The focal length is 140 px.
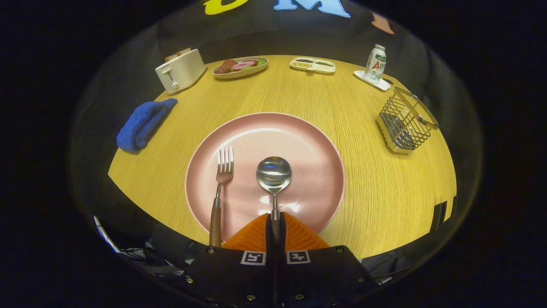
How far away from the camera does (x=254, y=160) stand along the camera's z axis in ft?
0.604

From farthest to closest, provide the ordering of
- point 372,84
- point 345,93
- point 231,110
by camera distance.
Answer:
point 372,84 → point 345,93 → point 231,110

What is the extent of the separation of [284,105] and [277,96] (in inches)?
1.50

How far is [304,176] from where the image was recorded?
0.554ft

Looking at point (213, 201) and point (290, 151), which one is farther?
point (290, 151)

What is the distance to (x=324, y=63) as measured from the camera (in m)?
0.373

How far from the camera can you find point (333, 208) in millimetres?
135

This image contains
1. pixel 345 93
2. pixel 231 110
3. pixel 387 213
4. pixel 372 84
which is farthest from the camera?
pixel 372 84

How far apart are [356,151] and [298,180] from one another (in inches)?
4.12

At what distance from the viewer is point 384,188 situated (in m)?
0.151

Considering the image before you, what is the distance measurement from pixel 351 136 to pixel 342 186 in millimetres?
107

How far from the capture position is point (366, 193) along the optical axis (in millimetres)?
151

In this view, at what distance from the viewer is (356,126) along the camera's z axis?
21.3 centimetres

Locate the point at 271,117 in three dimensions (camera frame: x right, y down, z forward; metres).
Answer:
(-0.008, -0.071, 0.197)

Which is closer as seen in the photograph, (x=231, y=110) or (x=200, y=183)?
(x=200, y=183)

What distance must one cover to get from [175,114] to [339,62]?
67.6 cm

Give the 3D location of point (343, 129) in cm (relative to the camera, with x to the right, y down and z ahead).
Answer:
(11.1, -5.7, 20.9)

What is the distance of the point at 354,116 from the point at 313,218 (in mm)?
218

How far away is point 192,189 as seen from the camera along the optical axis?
15.2cm

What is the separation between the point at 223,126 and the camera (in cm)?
19.0

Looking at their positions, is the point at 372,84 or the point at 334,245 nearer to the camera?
the point at 334,245

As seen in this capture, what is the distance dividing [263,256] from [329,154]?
149 millimetres

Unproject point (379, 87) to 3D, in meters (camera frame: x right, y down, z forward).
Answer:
(0.320, -0.257, 0.291)
